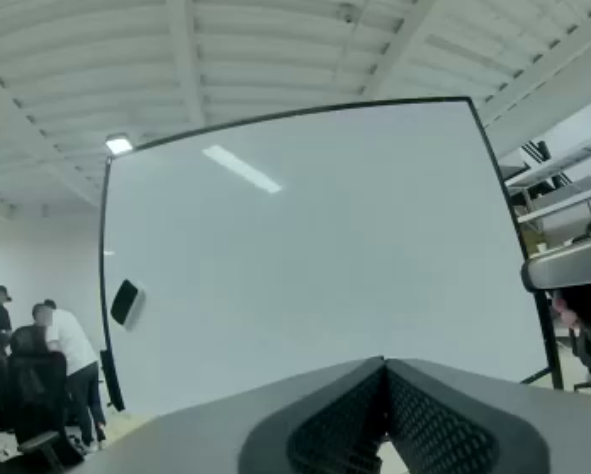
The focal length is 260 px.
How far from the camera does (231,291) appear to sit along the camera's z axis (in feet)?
2.031

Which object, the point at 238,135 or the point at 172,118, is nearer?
the point at 238,135

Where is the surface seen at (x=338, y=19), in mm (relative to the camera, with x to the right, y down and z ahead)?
(194, -1550, 1487)

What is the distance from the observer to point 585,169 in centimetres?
249.8

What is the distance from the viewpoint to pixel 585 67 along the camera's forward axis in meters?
1.335

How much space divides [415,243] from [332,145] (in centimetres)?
34.0

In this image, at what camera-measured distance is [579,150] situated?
230.5cm

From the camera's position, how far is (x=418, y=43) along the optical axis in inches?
58.79

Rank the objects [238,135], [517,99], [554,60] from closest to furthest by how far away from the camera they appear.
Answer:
[238,135]
[554,60]
[517,99]

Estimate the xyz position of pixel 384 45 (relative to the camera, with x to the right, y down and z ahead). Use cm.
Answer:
(61.6, -158.0, 168.9)

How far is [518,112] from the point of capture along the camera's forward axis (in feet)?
7.548

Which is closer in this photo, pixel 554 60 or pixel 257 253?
pixel 257 253

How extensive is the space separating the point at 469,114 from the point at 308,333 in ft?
2.573

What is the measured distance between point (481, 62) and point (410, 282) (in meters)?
2.608

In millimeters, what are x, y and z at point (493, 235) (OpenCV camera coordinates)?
(506, 0, 529)

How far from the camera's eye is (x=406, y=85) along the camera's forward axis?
2136mm

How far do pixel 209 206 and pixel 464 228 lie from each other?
656 mm

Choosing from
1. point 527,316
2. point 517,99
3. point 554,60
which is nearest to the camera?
point 527,316

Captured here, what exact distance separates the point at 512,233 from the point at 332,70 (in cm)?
208.2

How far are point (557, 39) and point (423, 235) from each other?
2.923 m

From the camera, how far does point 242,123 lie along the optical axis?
723 mm

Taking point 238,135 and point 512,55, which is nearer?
point 238,135

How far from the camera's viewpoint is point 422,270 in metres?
0.549
